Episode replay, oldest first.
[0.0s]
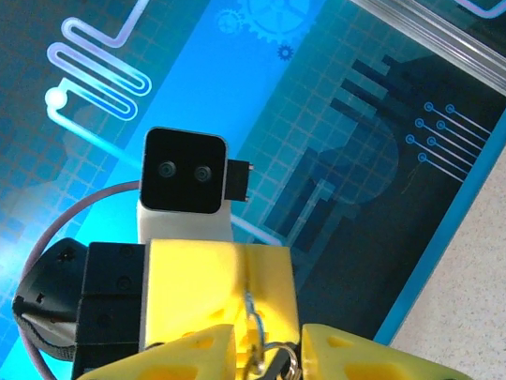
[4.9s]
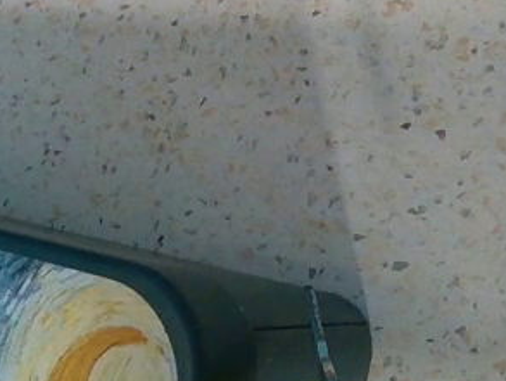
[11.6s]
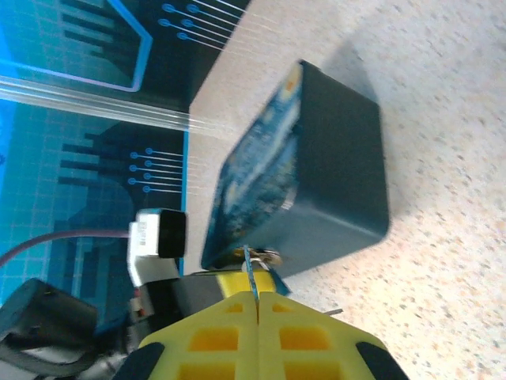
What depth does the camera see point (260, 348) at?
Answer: 62 millimeters
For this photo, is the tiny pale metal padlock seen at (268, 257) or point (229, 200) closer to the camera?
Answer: the tiny pale metal padlock seen at (268, 257)
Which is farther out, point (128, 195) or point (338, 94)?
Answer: point (128, 195)
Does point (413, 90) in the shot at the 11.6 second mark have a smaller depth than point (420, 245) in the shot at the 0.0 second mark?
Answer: yes
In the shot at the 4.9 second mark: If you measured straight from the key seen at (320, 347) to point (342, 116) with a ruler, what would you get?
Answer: 63 millimeters
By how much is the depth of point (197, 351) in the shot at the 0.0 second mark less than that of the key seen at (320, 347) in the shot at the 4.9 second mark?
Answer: 44 millimeters
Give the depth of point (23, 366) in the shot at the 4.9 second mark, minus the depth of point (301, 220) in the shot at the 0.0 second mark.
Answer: -621 millimeters
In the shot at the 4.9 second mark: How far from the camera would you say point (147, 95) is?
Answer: 191 millimeters
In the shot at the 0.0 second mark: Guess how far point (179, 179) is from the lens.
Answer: 186 millimeters
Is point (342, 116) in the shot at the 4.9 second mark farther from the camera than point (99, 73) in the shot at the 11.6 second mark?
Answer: no
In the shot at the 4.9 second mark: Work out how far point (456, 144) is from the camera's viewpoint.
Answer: 148 millimeters
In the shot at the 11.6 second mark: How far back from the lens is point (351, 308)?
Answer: 257 millimeters
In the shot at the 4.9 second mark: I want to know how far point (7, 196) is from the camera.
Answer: 209 millimeters
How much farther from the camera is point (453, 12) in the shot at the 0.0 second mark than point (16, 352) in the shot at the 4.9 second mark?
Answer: 562 millimeters
